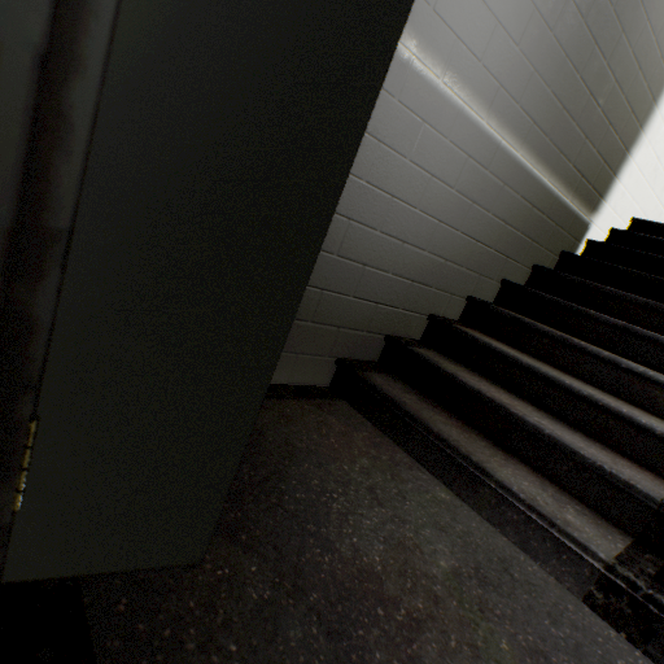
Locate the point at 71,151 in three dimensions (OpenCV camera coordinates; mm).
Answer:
(-318, -220, 492)

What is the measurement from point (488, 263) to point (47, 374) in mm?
2575

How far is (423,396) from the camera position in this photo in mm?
2137

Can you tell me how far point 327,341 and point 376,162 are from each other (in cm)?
85

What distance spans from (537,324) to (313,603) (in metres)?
1.99

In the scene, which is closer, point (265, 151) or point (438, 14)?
point (265, 151)

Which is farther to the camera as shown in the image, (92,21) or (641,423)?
(641,423)

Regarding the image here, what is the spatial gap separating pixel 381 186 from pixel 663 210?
363 centimetres

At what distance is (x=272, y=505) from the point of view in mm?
1176

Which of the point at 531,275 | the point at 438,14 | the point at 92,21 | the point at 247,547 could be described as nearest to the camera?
the point at 92,21

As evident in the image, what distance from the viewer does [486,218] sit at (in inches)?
97.7

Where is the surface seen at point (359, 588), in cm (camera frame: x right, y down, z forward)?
(7, 64, 102)

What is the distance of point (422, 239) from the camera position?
221cm

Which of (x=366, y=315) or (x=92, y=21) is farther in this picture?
(x=366, y=315)

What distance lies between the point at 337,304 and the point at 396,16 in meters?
1.44

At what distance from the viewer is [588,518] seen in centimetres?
152

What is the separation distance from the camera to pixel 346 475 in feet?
4.87

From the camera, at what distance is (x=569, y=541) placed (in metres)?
1.36

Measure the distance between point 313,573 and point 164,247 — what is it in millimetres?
848

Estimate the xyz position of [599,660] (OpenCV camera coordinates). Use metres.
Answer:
(0.70, 0.87, 1.13)

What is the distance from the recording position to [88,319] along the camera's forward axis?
0.59 m

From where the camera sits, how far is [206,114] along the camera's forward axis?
22.3 inches

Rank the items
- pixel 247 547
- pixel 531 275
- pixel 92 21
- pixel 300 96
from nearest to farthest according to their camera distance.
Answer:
pixel 92 21
pixel 300 96
pixel 247 547
pixel 531 275
